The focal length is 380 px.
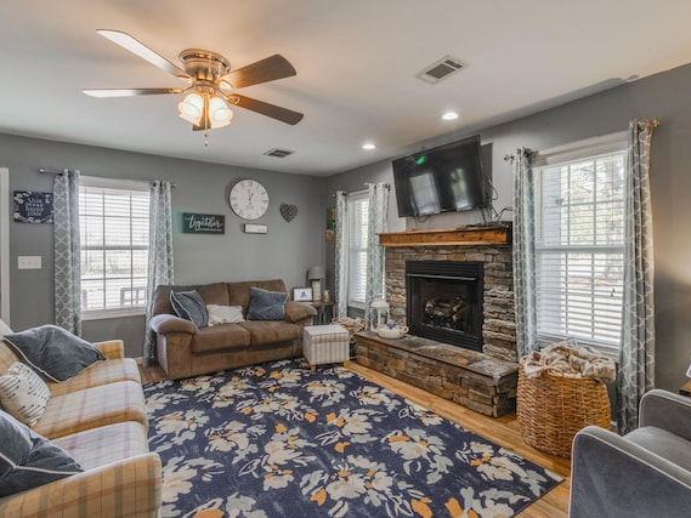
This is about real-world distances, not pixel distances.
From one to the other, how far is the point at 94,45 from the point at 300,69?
1.15m

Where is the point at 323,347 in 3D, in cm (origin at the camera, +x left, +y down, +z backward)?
(23, 94, -401)

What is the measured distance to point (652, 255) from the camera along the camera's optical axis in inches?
94.7

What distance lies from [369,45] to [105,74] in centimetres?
175

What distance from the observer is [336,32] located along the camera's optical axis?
200 centimetres

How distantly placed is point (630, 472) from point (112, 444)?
2.08m

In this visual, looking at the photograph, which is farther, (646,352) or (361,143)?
(361,143)

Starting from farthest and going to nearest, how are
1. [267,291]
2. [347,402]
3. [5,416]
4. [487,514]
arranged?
[267,291]
[347,402]
[487,514]
[5,416]

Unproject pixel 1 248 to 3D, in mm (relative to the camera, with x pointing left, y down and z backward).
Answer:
(3318, -105, -3747)

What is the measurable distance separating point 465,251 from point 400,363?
1.27m

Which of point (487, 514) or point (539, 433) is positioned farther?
point (539, 433)

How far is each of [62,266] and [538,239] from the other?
4654mm

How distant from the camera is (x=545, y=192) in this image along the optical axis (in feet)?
10.2

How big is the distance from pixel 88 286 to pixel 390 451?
3717 mm

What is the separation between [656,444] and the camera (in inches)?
62.8

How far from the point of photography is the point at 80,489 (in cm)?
125

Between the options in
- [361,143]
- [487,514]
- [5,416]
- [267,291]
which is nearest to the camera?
[5,416]

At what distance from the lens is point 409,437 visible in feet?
8.42

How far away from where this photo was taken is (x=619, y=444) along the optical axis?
1.38 m

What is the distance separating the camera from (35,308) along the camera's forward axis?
12.9ft

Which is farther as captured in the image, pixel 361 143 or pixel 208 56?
pixel 361 143

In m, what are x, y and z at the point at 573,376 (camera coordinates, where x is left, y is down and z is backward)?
(-1.45, 0.75, -2.35)

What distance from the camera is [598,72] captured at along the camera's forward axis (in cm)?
239
